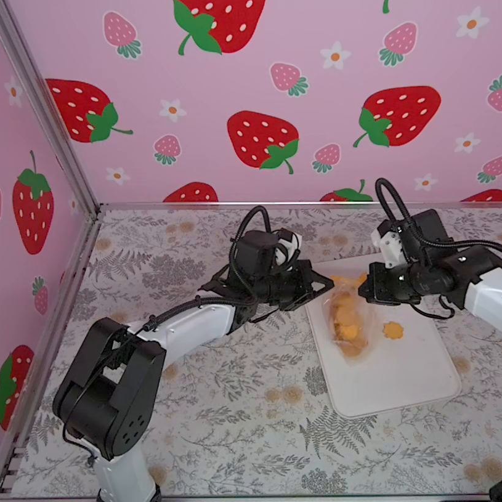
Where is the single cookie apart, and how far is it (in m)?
(392, 330), 0.990 m
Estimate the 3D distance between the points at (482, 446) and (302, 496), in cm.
34.9
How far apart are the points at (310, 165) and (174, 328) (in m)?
0.732
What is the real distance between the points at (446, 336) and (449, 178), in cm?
45.7
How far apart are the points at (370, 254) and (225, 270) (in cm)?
50.7
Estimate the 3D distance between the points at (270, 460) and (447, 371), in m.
0.402
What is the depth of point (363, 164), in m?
1.174
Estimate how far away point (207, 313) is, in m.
0.624
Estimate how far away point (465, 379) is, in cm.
92.4
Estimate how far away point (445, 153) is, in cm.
115.6
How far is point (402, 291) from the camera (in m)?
0.722
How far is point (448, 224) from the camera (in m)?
1.202
